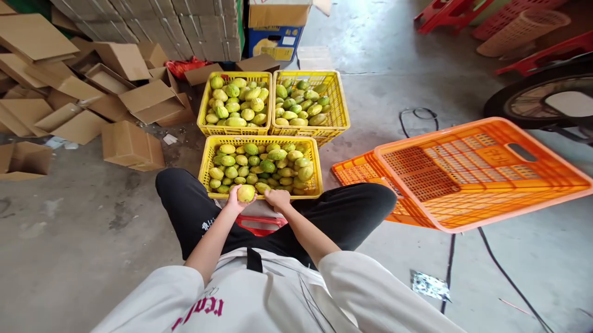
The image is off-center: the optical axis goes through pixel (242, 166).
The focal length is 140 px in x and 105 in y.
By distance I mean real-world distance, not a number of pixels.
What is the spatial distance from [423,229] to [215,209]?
1091mm

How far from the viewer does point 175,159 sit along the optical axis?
3.000 ft

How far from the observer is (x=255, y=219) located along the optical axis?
0.673 meters

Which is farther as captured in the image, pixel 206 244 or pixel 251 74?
pixel 251 74

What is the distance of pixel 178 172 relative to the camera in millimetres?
434

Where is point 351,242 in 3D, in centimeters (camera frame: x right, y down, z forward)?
(25.8, 23.9, 34.2)

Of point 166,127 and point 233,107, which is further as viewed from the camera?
point 166,127

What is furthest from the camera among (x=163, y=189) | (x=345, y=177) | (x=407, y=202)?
(x=345, y=177)

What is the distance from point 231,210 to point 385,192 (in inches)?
16.07

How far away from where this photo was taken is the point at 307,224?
36.1 centimetres

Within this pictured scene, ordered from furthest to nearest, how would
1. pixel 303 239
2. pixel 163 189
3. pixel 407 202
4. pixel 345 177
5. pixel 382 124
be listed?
pixel 382 124, pixel 345 177, pixel 407 202, pixel 163 189, pixel 303 239

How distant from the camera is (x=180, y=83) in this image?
1.082 metres

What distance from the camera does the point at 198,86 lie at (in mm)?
1013

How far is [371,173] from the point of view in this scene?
0.616 meters

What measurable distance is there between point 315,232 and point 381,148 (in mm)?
510

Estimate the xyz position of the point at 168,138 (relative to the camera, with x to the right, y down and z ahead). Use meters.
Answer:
(-0.495, -0.250, 0.962)

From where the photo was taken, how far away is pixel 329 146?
0.876 m

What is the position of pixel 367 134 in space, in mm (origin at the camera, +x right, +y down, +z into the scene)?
(795, -274, 913)

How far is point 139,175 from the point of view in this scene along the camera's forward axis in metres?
0.926

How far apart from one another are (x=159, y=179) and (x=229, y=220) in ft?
0.825

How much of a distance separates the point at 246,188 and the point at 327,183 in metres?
0.596

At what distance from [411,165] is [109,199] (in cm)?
184.1

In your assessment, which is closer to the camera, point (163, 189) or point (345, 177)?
point (163, 189)
